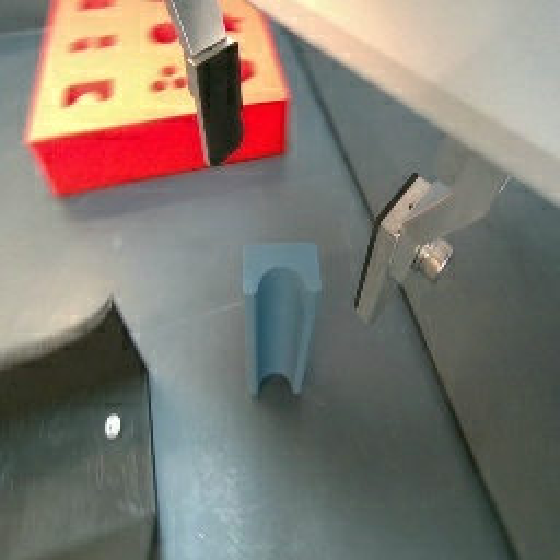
Which is at a greater distance from the camera, point (480, 436) or point (51, 232)?
A) point (480, 436) B) point (51, 232)
B) point (51, 232)
Which is at a greater distance from the camera, point (281, 283) or point (18, 31)?
A) point (281, 283) B) point (18, 31)
B) point (18, 31)
Distance of point (173, 438) from the lens?
A) 0.231 m B) 0.406 m
A) 0.231 m
